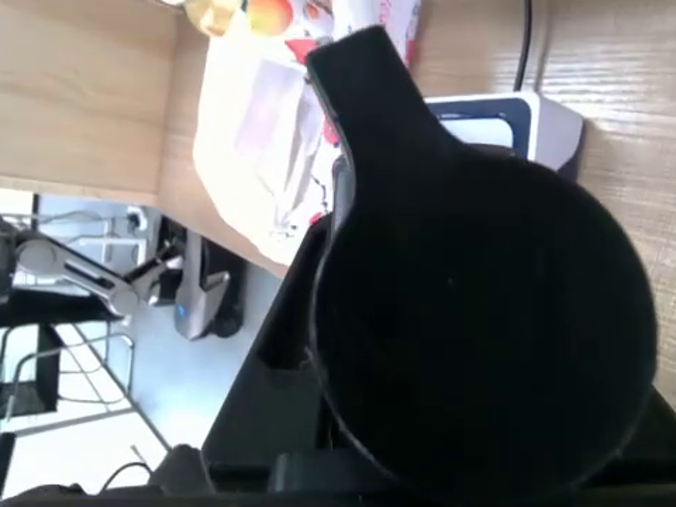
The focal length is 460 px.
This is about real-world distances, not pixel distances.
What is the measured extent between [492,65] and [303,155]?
0.751ft

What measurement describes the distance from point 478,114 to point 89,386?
3.15 metres

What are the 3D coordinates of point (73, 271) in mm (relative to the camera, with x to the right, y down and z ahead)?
(-881, 59, 1609)

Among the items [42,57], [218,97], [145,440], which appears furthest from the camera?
[145,440]

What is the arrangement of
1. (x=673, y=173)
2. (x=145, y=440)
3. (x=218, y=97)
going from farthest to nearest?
(x=145, y=440) > (x=218, y=97) > (x=673, y=173)

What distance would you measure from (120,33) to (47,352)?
2520 mm

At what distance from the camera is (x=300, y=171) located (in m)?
0.52

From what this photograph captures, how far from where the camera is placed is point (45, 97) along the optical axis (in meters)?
0.70

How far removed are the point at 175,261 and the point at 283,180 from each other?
5.075 feet

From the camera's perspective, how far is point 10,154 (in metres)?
0.69

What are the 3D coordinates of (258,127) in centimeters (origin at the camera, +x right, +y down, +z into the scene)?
(-8.7, -14.0, 51.9)

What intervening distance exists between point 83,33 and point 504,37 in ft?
2.07

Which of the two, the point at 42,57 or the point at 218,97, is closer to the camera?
the point at 218,97

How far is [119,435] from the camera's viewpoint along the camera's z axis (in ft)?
8.47

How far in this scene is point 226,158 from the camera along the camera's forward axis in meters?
0.53

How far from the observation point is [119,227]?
8.581ft

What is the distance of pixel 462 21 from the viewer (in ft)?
1.25

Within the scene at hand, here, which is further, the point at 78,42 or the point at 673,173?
the point at 78,42

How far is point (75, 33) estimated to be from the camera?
0.69 m

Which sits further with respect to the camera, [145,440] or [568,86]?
[145,440]

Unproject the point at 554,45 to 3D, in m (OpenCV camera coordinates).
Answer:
(0.154, -0.148, 0.316)

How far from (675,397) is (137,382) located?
296.1cm

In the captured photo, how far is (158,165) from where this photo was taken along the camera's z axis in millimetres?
814
